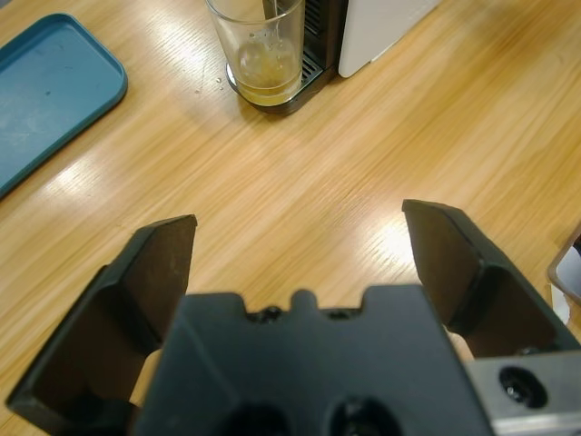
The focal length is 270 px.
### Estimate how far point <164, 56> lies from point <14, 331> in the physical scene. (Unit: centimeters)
Roughly 31.9 cm in a straight line.

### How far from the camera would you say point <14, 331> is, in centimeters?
It's roughly 23.9 cm from the lens.

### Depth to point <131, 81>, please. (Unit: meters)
Looks like 0.298 m.

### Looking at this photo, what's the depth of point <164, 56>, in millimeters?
305 mm.

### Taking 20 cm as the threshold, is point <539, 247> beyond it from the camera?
yes

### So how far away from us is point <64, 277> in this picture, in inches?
I'd estimate 9.9 in.

